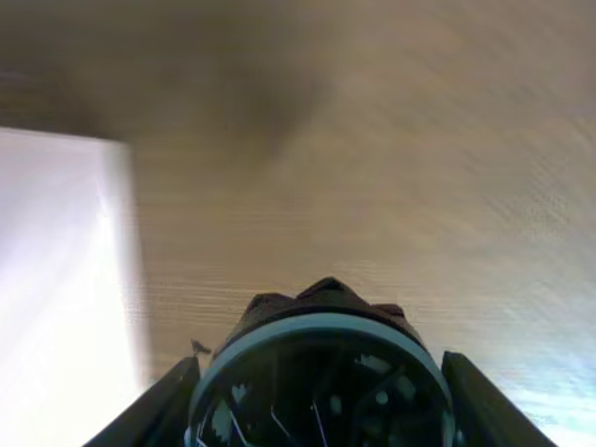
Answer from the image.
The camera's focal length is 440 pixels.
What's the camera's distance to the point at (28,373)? I'd say 0.264m.
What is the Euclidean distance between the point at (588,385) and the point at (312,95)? 0.176m or so.
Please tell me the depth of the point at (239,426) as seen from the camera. Approximately 0.081m.
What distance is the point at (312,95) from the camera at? Maybe 0.202m.
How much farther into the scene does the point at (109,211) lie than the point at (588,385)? The gap is 0.054m.
